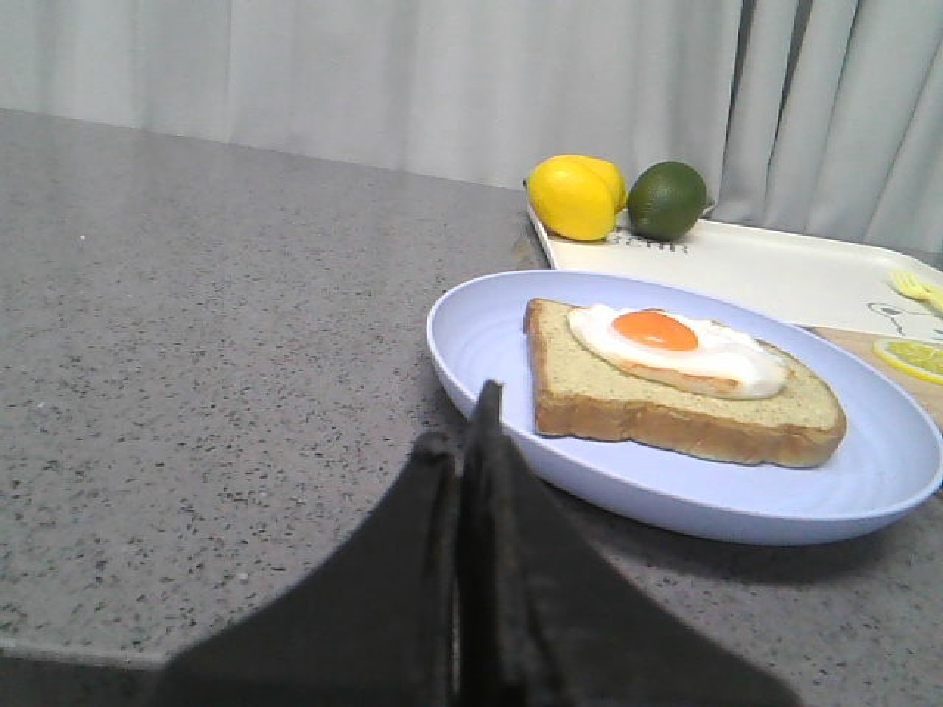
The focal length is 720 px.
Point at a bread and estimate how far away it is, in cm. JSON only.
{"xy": [584, 398], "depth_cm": 29.9}
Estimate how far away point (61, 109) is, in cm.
74.1
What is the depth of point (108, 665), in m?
0.180
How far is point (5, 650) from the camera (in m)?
0.179
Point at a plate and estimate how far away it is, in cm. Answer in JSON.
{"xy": [886, 470], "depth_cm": 30.5}
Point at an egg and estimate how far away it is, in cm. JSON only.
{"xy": [705, 357], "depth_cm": 33.1}
